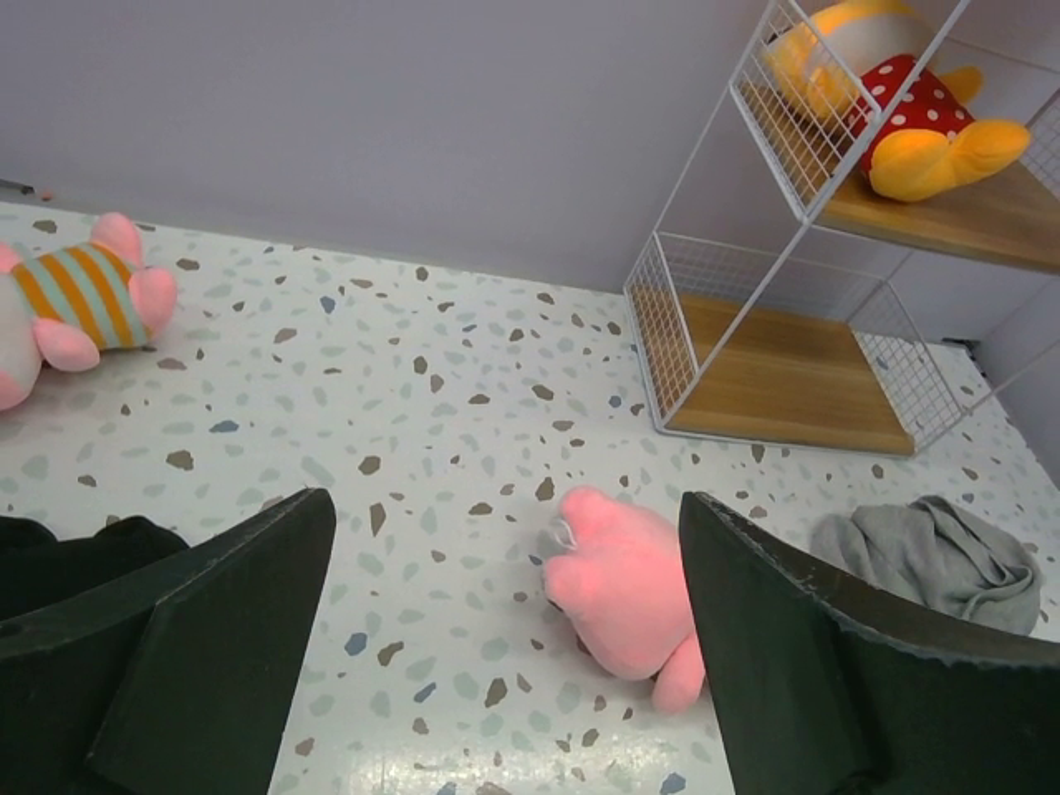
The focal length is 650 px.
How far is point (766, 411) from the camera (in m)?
0.642
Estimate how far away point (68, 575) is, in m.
0.335
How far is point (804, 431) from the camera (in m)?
0.641
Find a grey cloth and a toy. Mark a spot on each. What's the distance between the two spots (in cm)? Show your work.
Grey cloth: pixel (929, 554), depth ≈ 53.1 cm
Toy: pixel (620, 588), depth ≈ 40.3 cm
Gap across the image ≈ 27.4 cm
Depth gap = 53.1 - 40.3 = 12.8 cm
Distance = √(gap across the image² + depth gap²) = √(27.4² + 12.8²) = 30.2 cm
